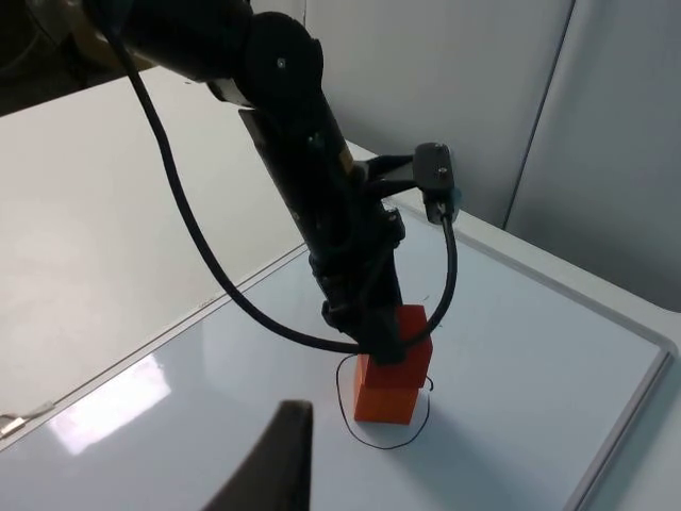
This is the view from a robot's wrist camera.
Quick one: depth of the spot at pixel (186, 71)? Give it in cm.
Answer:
37.0
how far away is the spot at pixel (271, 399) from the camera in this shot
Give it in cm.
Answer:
57.6
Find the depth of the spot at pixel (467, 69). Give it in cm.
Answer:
82.1
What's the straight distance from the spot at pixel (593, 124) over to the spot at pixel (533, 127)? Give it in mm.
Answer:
74
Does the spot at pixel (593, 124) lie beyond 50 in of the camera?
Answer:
Nope
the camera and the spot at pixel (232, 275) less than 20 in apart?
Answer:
Nope
